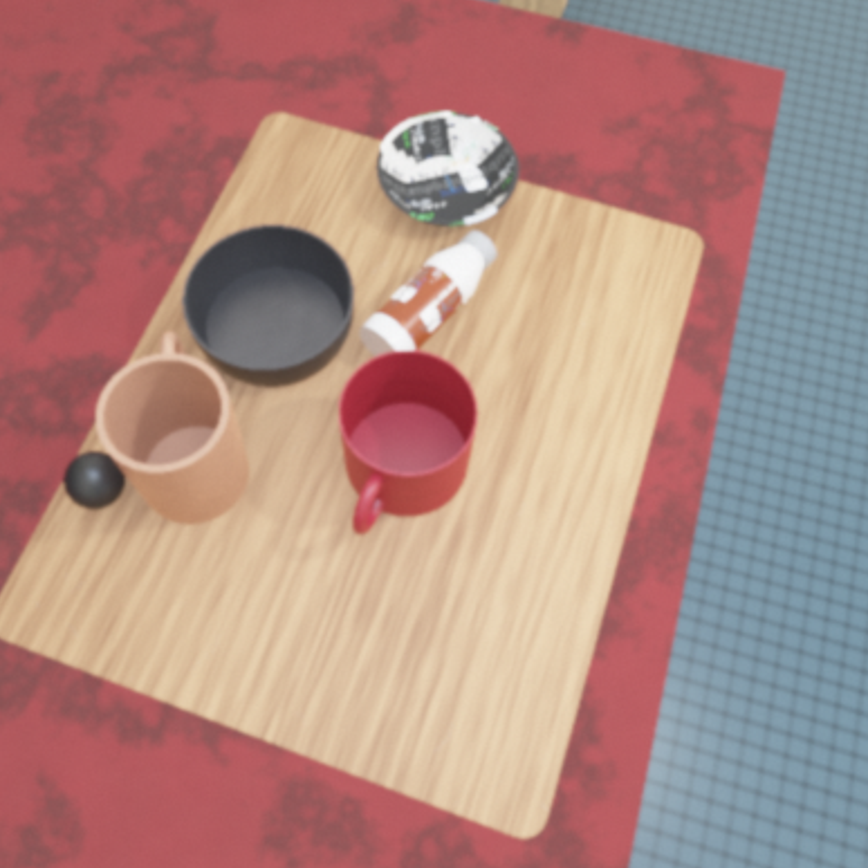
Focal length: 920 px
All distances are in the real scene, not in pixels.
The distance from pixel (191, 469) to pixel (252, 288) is 0.218 metres.
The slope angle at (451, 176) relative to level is 0 deg.
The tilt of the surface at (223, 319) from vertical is 90 deg.
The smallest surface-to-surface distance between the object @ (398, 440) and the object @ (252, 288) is 0.043 metres.
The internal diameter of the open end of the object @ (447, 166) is 0.111 metres.
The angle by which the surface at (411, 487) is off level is 90 deg.
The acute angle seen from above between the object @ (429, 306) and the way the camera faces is 35 deg.
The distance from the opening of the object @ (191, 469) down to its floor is 0.100 metres.
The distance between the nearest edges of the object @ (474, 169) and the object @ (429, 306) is 0.008 metres.
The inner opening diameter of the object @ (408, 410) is 0.092 metres.
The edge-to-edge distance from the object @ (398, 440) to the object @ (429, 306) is 0.022 metres.
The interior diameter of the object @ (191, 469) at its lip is 0.076 metres.
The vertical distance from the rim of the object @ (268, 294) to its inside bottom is 0.044 metres.
